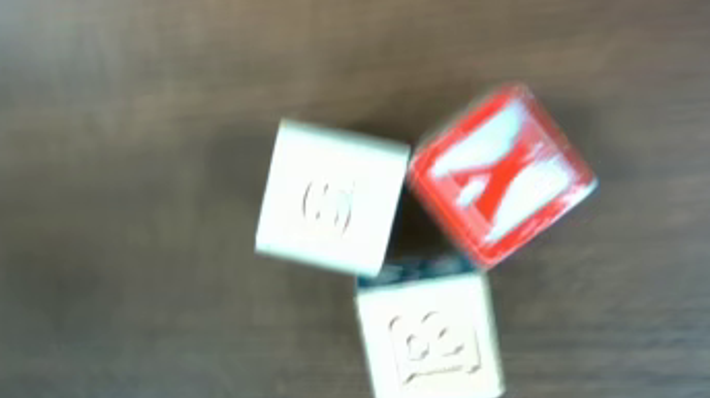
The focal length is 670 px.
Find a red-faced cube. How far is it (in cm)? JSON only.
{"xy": [502, 174], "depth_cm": 15.1}
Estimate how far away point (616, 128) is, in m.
0.17
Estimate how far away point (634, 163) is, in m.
0.17
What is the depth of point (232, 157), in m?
0.19
